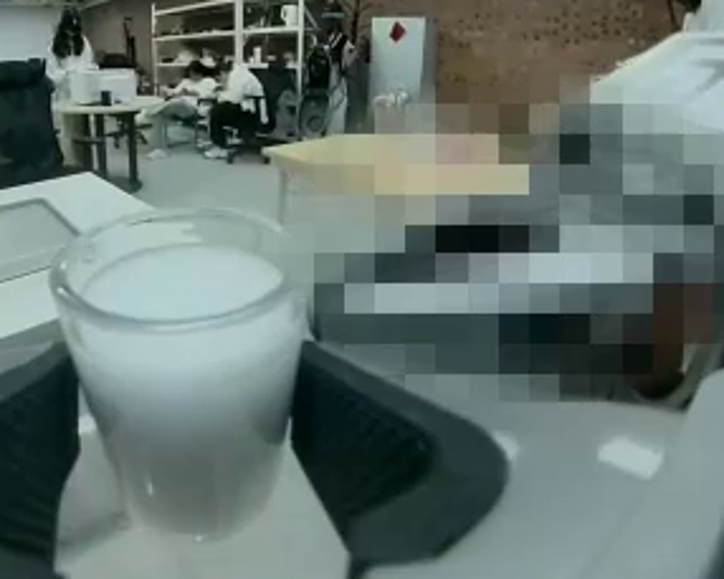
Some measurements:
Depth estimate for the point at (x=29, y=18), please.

9.9 ft.

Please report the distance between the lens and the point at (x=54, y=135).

4.8 ft.

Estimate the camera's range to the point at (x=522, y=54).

10.6 ft.

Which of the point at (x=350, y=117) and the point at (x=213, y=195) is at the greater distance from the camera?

The point at (x=350, y=117).

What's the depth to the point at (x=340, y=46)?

10.6 ft.

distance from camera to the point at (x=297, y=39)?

11.9 ft.

